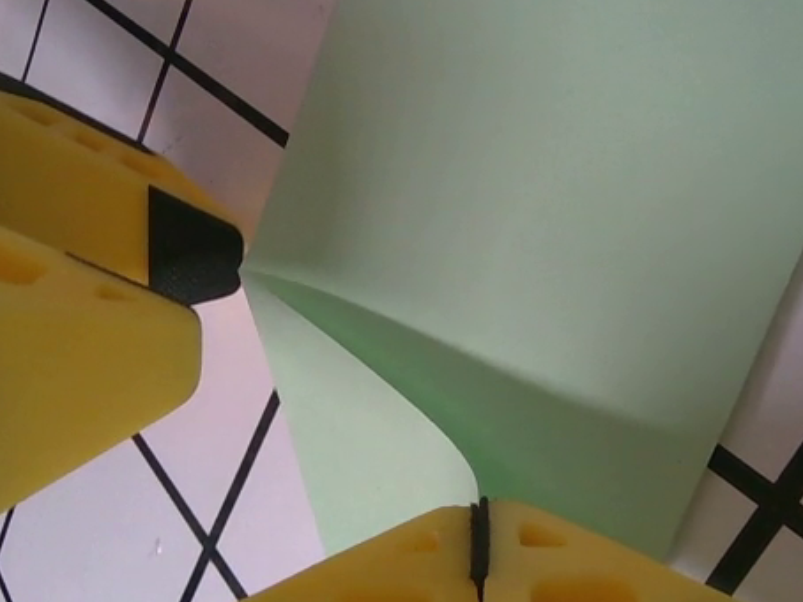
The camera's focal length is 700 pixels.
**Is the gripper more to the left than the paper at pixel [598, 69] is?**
yep

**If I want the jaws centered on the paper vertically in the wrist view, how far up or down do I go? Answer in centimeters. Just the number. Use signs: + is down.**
-5.3

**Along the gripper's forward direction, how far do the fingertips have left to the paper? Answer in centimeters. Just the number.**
5.4

